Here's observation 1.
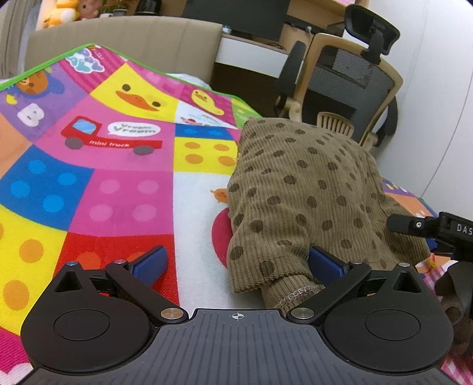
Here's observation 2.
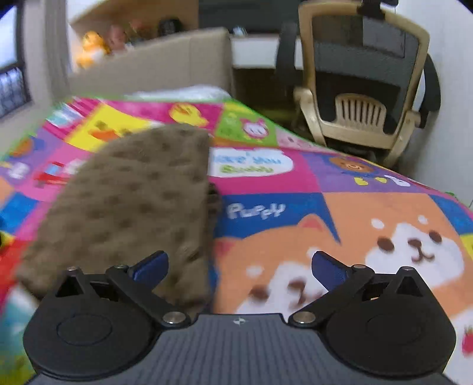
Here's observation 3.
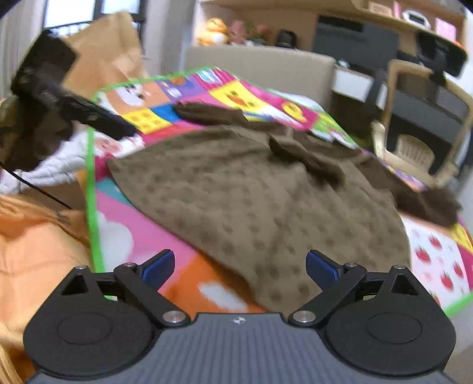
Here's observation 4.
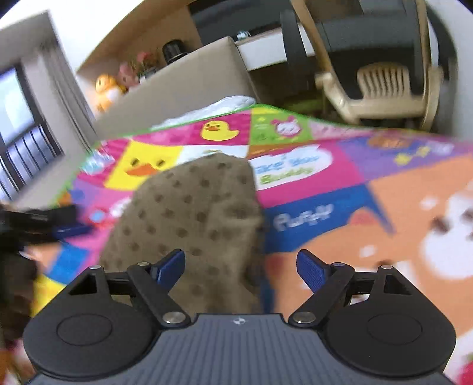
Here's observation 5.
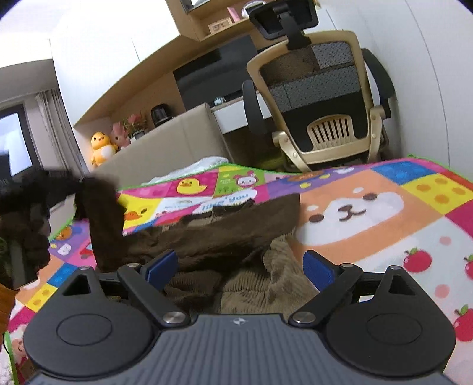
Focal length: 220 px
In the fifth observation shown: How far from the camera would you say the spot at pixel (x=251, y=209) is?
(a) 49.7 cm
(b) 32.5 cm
b
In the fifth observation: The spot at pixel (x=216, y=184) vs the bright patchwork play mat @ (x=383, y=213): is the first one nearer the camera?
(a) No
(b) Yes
a
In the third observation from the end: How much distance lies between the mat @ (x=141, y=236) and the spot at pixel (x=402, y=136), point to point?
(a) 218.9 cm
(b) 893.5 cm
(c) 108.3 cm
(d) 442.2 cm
c
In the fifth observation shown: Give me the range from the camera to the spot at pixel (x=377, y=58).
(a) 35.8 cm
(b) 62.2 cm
b
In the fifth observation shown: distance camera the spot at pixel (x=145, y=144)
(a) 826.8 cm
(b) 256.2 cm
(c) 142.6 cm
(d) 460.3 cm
c
